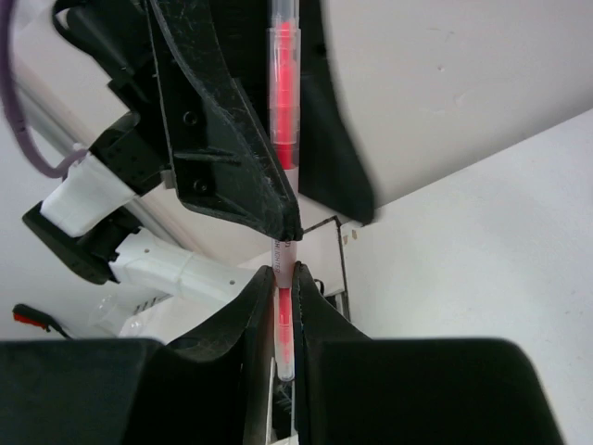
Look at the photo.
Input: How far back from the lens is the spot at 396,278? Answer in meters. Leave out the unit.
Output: 0.544
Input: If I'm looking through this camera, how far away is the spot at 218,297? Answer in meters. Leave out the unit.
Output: 0.437
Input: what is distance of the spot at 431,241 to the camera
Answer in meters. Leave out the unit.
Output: 0.558
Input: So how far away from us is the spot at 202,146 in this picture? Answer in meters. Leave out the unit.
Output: 0.156
